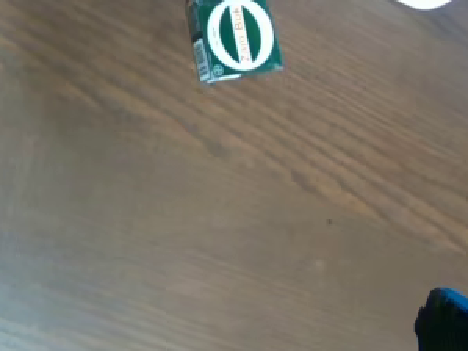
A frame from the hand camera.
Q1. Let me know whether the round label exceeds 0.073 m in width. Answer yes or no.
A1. No.

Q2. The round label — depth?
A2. About 0.392 m.

